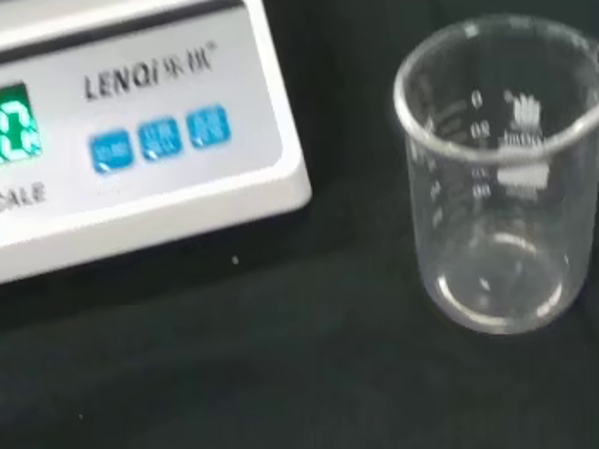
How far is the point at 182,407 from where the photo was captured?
30.4 centimetres

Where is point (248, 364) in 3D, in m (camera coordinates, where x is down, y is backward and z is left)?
(0.042, -0.311, 0.015)

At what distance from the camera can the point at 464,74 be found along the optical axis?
29.0 cm

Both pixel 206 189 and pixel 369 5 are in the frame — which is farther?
pixel 369 5

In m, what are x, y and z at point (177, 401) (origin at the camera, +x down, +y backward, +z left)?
(0.052, -0.305, 0.036)

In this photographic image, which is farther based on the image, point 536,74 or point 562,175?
point 536,74

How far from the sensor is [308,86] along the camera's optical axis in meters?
0.391

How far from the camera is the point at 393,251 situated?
13.07 inches

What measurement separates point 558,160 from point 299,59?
17.0 cm

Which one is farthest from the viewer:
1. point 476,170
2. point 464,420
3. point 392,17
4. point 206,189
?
point 392,17

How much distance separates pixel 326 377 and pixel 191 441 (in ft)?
0.142

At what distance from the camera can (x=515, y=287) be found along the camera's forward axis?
0.292 m

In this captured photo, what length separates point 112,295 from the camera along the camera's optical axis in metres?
0.337

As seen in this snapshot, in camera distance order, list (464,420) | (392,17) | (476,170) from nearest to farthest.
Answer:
(476,170), (464,420), (392,17)

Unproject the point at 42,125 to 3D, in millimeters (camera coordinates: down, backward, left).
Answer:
(-32, -344, 84)

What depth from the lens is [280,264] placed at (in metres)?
0.335

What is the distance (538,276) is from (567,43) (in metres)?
0.063

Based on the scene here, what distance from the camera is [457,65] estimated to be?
0.287m

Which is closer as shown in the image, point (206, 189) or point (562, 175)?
point (562, 175)

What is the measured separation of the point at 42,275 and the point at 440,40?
154 millimetres

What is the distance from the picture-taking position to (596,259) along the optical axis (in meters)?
0.318

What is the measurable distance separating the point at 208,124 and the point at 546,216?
120 mm

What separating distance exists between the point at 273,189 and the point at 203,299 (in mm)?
42
